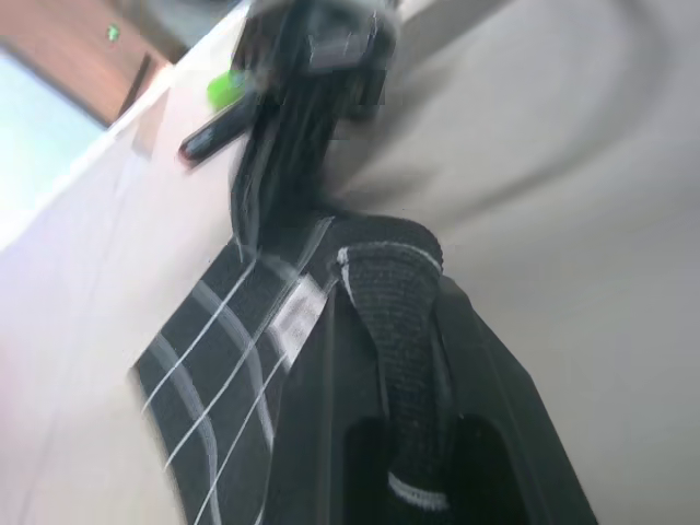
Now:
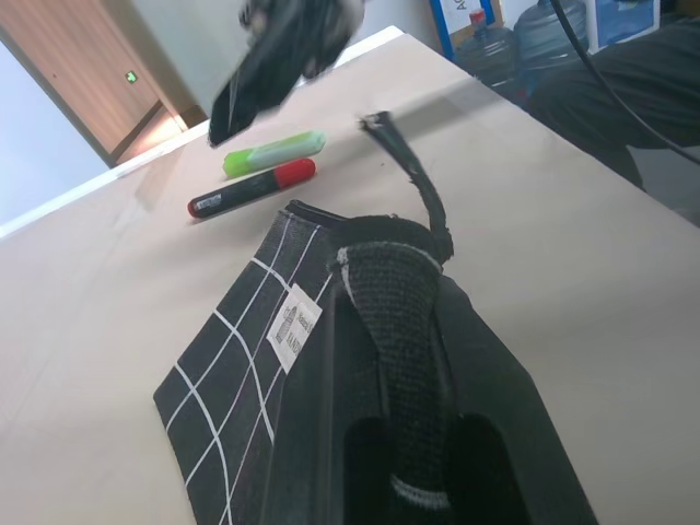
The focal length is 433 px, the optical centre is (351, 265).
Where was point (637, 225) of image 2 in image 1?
out of view
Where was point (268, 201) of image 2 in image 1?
hidden
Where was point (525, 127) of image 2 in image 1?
out of view
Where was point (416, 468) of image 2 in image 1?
on the gripper
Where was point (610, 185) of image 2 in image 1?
out of view
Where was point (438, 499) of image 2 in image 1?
on the gripper
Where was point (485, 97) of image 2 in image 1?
out of view
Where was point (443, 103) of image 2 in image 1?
out of view
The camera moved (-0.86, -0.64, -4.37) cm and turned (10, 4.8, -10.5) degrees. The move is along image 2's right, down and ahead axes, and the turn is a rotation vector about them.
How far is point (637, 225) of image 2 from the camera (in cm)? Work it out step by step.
In image 1: out of view, so can't triangulate
Depth by eye ≈ 18.9 cm
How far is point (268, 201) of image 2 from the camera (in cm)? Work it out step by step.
In image 1: hidden, so can't triangulate
Depth by eye ≈ 38.8 cm
